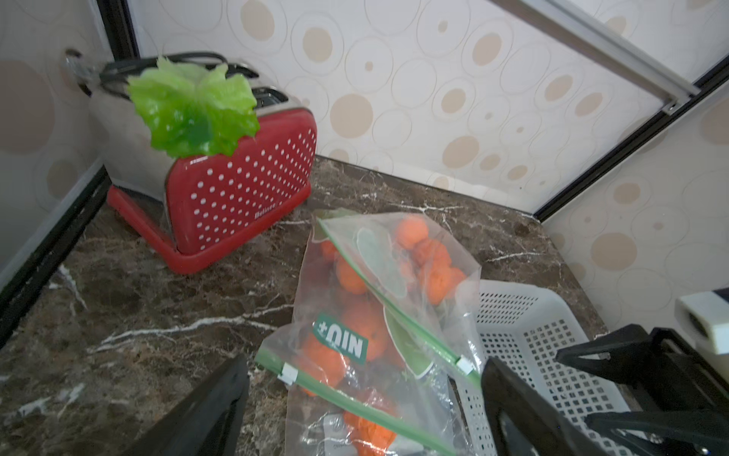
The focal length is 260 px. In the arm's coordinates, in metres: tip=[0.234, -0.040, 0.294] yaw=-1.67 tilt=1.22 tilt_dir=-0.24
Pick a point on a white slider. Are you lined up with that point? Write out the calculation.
White slider: pixel (289, 372)
Going straight down, the gripper lands at: (273, 436)
Error right in the picture ≈ -0.009 m, ignoring height (the point only appears right of the landing spot because of the viewpoint)
Error up in the picture ≈ 0.031 m
Picture right, in the arm's axes = (cos(yaw), sin(yaw)) = (cos(-1.67), sin(-1.67)) = (-0.099, -0.995)
Picture up, in the arm's axes = (-sin(yaw), cos(yaw)) = (0.995, -0.099)
Move = error right * picture right + error up * picture up = -0.009 * (-0.099, -0.995) + 0.031 * (0.995, -0.099) = (0.032, 0.006) m
New position = tip + move = (0.234, -0.040) + (0.032, 0.006) = (0.266, -0.034) m
Length of the move = sqrt(0.032^2 + 0.006^2) = 0.033 m
Lined up (within 0.02 m)? 0.033 >= 0.02, so no
